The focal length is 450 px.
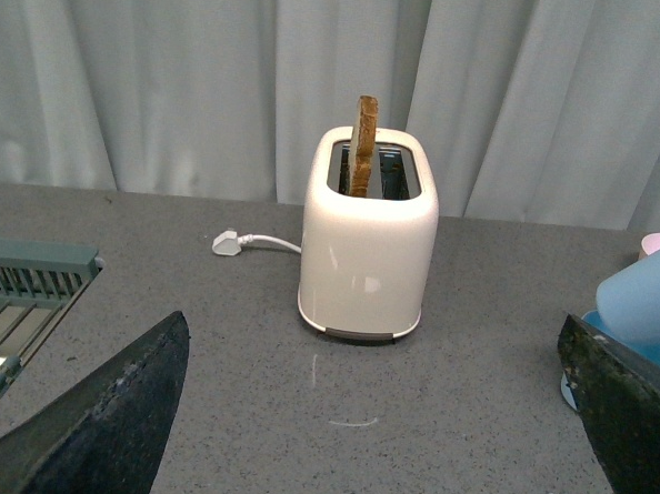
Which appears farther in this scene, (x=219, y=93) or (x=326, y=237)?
(x=219, y=93)

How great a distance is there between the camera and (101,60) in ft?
2.08

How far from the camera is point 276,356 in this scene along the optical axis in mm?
458

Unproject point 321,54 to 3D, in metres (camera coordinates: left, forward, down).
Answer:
(0.011, 0.603, -0.262)

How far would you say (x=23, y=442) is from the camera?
0.06 meters

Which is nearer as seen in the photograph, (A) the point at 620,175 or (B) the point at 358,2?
(B) the point at 358,2

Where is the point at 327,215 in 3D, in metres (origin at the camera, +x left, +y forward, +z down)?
(0.002, 0.399, -0.028)

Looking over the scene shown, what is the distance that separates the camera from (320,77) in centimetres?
61.8

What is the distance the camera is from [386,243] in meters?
0.40

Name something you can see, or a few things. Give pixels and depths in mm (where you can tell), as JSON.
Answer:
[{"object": "rack", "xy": [25, 295], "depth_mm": 596}, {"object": "plug", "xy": [228, 242], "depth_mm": 594}, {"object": "standing cup", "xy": [653, 355]}, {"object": "held cup", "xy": [646, 295], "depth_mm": 336}]

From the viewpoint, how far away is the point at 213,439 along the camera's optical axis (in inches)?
14.95

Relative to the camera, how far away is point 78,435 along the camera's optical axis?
6.3 centimetres

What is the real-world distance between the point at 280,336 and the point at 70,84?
0.49 metres

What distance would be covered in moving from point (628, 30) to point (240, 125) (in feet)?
1.76

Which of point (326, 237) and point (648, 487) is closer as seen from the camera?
point (648, 487)

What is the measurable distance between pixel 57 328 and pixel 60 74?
38.0 centimetres

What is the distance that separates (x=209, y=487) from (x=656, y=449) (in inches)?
13.69

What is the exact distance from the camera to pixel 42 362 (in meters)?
0.44
